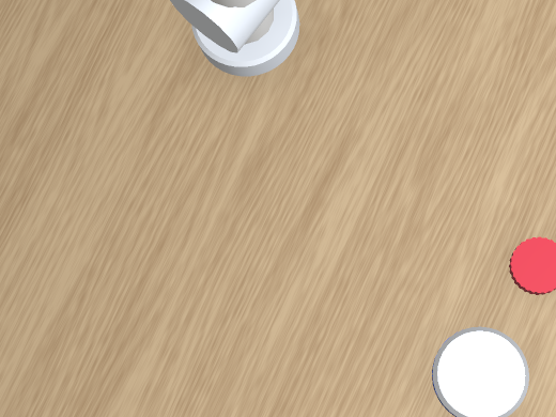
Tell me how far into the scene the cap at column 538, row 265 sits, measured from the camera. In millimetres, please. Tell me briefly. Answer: Roughly 894 millimetres from the viewpoint.
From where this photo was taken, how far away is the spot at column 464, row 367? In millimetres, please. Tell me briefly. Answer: About 864 millimetres.
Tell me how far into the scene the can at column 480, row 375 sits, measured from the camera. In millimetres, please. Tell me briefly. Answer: Estimated at 861 millimetres.
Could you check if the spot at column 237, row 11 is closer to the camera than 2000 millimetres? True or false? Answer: True
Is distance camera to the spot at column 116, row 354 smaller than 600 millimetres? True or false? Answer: False
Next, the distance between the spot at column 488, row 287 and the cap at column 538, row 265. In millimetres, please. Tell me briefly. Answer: The distance is about 51 millimetres.
